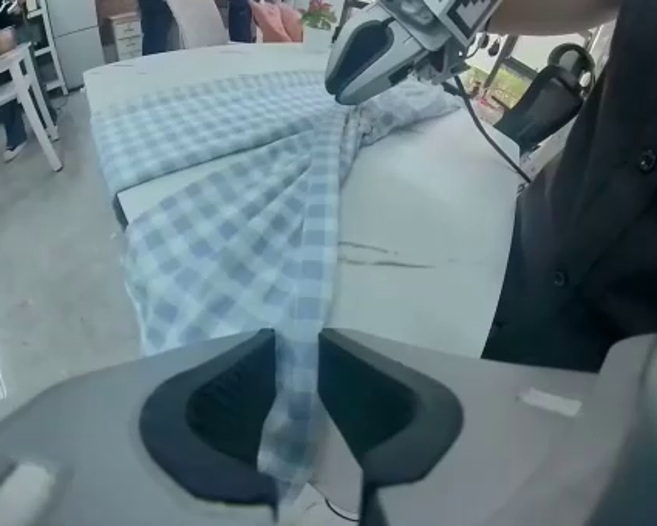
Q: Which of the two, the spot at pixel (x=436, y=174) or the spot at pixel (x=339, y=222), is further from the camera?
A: I'd go with the spot at pixel (x=436, y=174).
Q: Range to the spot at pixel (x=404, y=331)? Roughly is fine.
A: It's about 14 cm away.
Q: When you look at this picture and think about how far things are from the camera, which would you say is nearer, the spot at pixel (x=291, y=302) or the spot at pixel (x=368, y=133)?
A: The spot at pixel (x=291, y=302) is nearer the lens.
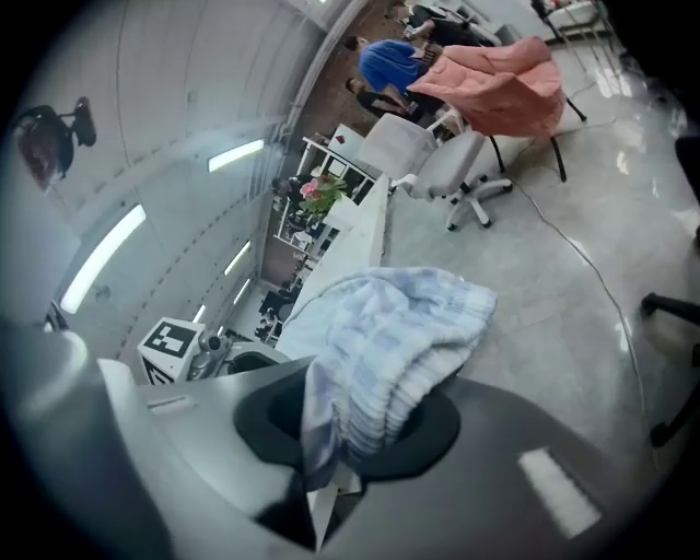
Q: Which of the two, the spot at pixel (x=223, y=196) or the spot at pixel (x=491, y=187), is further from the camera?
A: I'd go with the spot at pixel (x=223, y=196).
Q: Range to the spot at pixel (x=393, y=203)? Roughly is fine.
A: It's about 271 cm away.
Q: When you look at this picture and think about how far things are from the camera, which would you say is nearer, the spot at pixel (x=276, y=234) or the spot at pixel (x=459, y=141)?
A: The spot at pixel (x=459, y=141) is nearer the lens.
